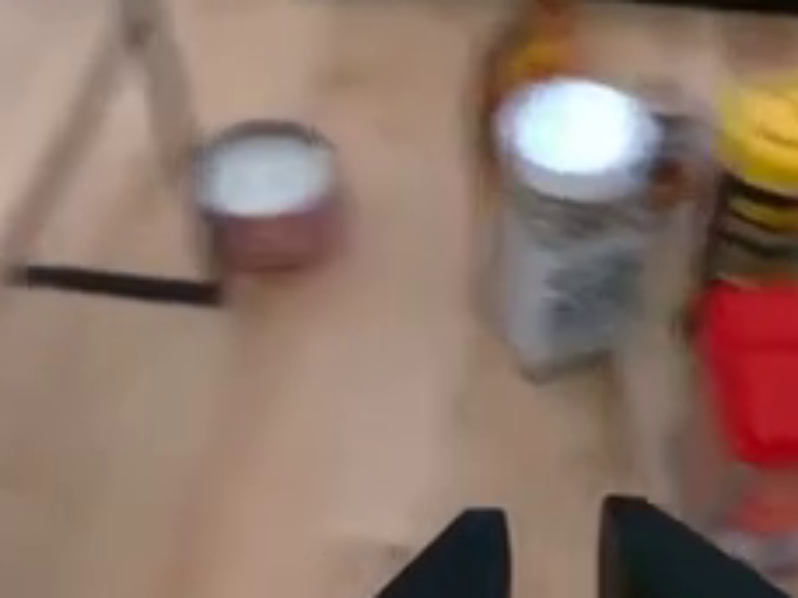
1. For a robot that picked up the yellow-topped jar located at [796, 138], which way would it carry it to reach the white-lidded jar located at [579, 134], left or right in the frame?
left
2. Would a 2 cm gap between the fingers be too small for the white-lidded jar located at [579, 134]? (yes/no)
Yes.
